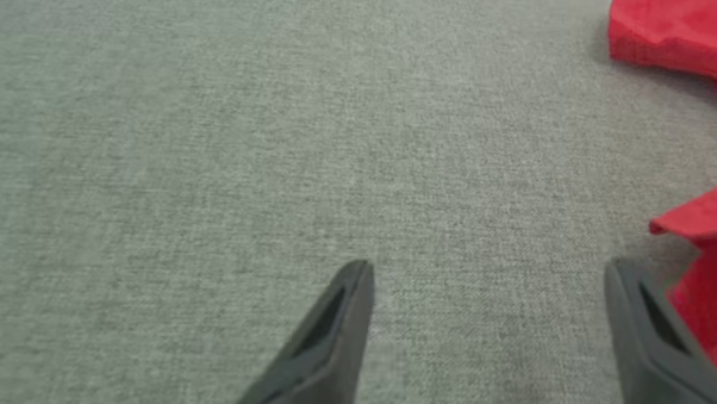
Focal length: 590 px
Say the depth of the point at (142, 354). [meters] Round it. 0.13
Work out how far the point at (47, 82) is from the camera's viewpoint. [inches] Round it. 8
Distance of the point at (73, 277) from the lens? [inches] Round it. 6
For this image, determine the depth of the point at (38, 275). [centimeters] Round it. 15
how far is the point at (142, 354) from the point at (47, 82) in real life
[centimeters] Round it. 11
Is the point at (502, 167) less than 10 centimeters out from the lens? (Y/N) N
